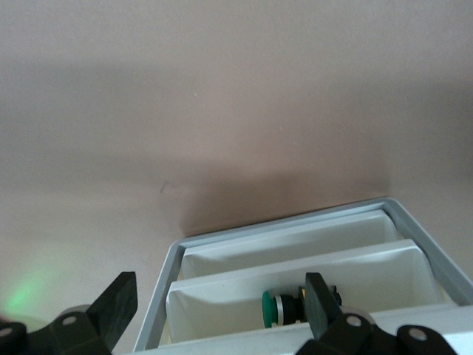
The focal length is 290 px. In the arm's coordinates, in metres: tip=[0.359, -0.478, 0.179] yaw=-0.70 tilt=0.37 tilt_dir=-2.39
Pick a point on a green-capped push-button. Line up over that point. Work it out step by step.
Green-capped push-button: pixel (274, 310)
Spot straight below the gripper: (236, 163)
Gap right in the picture ≈ 0.041 m
Gap up in the picture ≈ -0.113 m
Picture right, in the arm's axes = (cos(yaw), sin(yaw)) = (cos(-0.70), sin(-0.70)) = (0.765, -0.644)
Picture up, in the arm's axes = (-sin(yaw), cos(yaw)) = (0.644, 0.765)
Move = gap right × picture right + gap up × picture up = 0.041 × (0.765, -0.644) + (-0.113) × (0.644, 0.765) = (-0.041, -0.113) m
New position = tip + move = (0.359, -0.478) + (-0.041, -0.113) = (0.318, -0.591) m
Distance to move = √((-0.041)² + (-0.113)²) = 0.120 m
Already lined up (within 0.02 m)? 0.120 ≥ 0.02, so no
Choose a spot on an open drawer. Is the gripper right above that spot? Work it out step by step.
Open drawer: pixel (295, 270)
Spot straight below the gripper: (236, 163)
Gap right in the picture ≈ 0.062 m
Gap up in the picture ≈ -0.078 m
Picture right, in the arm's axes = (cos(yaw), sin(yaw)) = (cos(-0.70), sin(-0.70)) = (0.765, -0.644)
Picture up, in the arm's axes = (-sin(yaw), cos(yaw)) = (0.644, 0.765)
Move = gap right × picture right + gap up × picture up = 0.062 × (0.765, -0.644) + (-0.078) × (0.644, 0.765) = (-0.003, -0.100) m
New position = tip + move = (0.359, -0.478) + (-0.003, -0.100) = (0.356, -0.578) m
Distance to move = √((-0.003)² + (-0.100)²) = 0.100 m
Lined up (within 0.02 m)? 0.100 ≥ 0.02, so no
